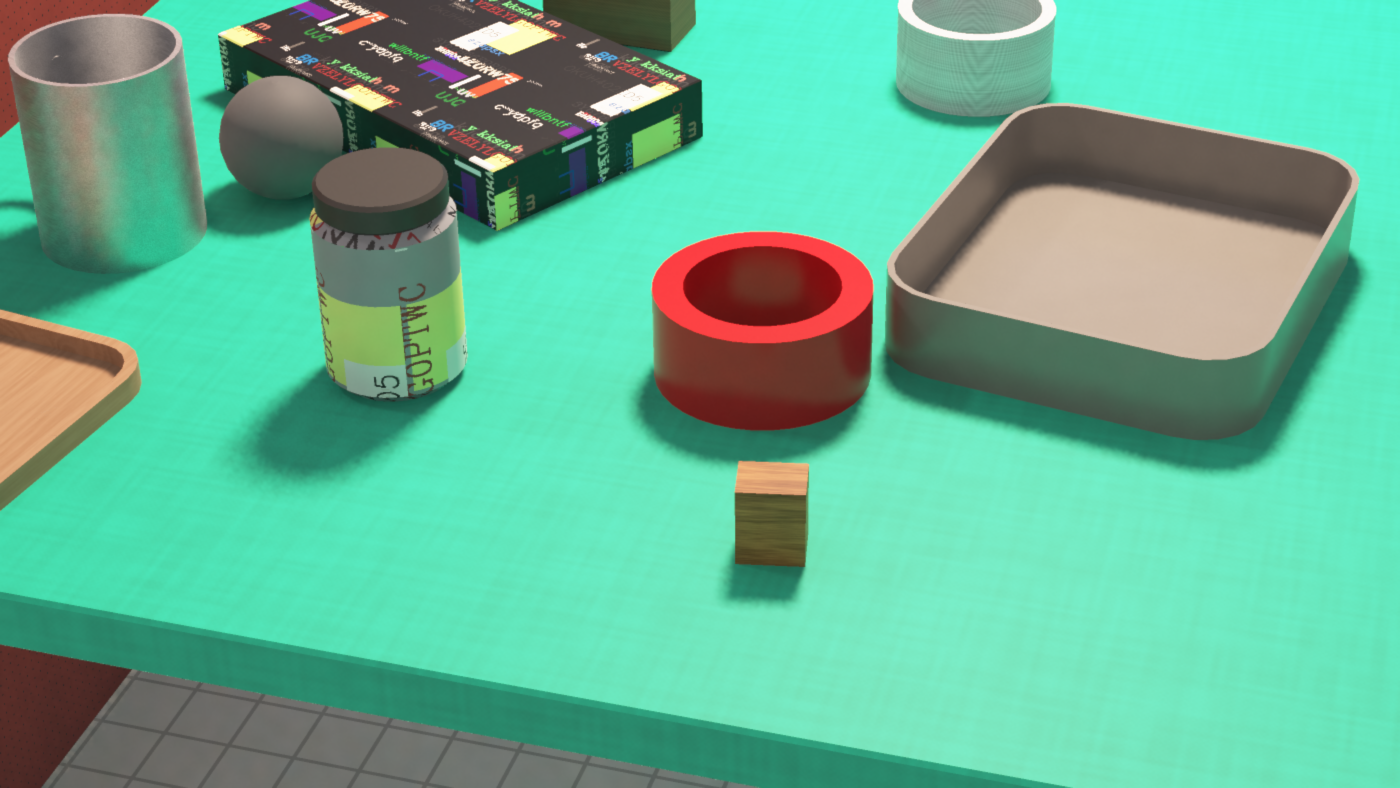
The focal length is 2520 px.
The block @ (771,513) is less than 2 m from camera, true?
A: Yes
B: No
A
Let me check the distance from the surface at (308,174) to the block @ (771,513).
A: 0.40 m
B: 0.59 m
A
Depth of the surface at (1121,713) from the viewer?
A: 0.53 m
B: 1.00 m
B
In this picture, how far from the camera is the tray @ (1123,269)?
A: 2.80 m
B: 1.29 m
B
